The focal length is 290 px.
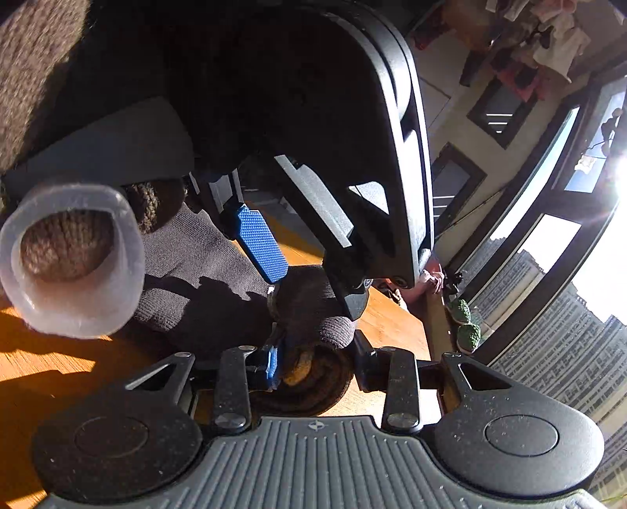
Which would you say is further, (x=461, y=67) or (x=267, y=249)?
(x=461, y=67)

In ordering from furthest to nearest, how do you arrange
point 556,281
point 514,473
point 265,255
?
point 556,281
point 265,255
point 514,473

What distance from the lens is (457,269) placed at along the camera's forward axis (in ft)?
7.681

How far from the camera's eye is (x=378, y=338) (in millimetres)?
307

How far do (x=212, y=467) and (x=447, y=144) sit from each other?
264.9cm

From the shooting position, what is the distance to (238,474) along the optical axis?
4.1cm

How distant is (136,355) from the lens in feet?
0.447

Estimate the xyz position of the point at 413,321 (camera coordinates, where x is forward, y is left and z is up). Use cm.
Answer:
(39.5, -13.8, -7.8)

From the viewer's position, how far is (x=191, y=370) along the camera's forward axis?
8.1 cm

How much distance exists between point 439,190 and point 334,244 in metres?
2.540

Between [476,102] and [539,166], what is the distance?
2.544ft

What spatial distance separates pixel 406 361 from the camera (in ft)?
0.292

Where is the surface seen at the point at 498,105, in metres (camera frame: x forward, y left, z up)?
(1.915, -1.593, 1.407)

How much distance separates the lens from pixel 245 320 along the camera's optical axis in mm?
201

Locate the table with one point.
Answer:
(59, 360)

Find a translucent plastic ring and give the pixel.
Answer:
[75,262]

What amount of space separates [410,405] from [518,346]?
1339 millimetres

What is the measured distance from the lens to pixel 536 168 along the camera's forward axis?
187.3cm

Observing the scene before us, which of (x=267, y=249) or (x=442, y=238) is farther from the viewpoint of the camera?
(x=442, y=238)
